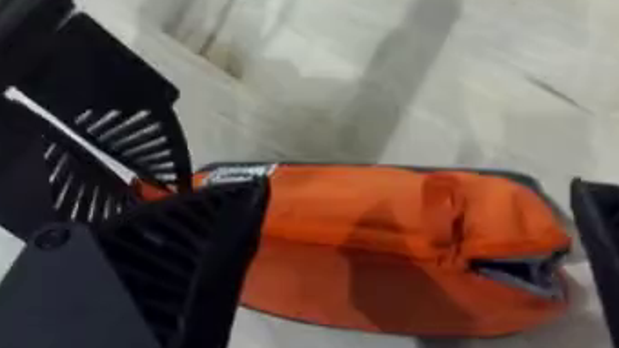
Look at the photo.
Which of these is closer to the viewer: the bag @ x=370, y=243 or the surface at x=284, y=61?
the bag @ x=370, y=243

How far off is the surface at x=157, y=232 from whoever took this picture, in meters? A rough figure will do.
~0.16 meters

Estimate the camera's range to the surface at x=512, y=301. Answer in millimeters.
~278 millimeters

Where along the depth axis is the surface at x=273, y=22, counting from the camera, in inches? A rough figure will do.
~17 inches

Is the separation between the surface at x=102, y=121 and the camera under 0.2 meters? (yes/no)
no

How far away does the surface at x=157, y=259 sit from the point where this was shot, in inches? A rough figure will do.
~6 inches

